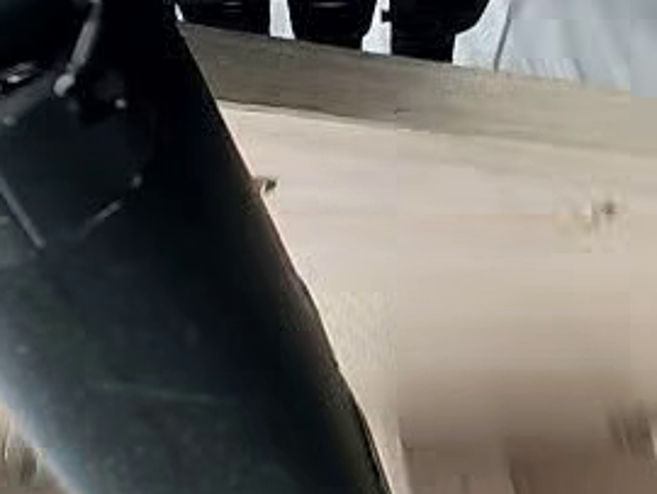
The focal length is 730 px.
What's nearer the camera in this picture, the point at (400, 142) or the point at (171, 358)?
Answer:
the point at (171, 358)
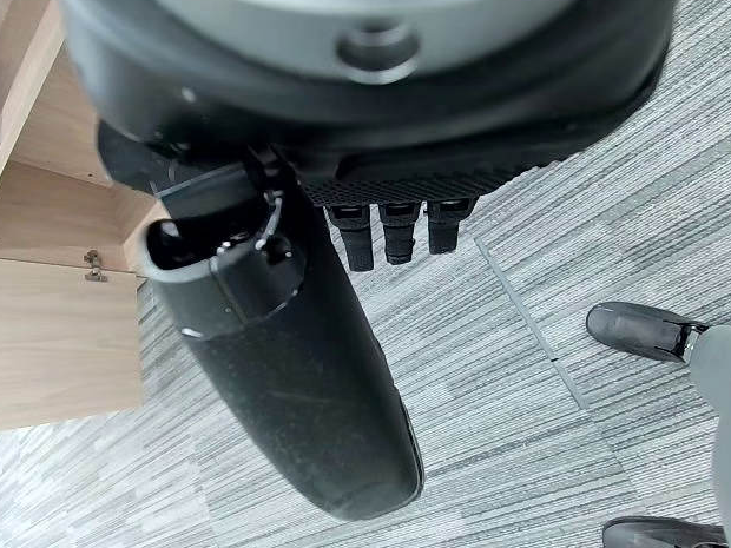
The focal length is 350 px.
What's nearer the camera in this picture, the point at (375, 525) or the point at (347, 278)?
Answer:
the point at (347, 278)
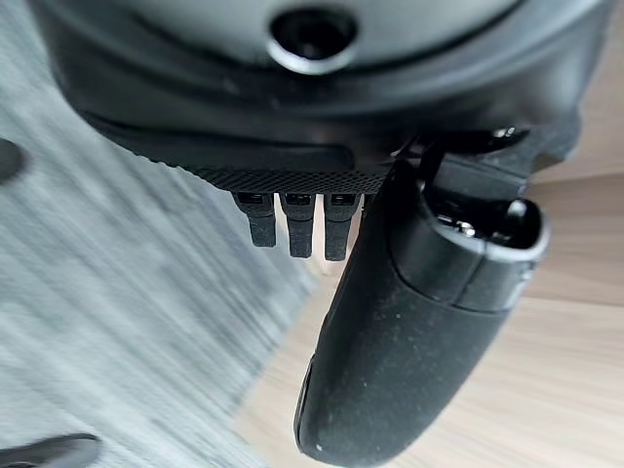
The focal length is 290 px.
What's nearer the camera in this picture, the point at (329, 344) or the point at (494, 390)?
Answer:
the point at (329, 344)
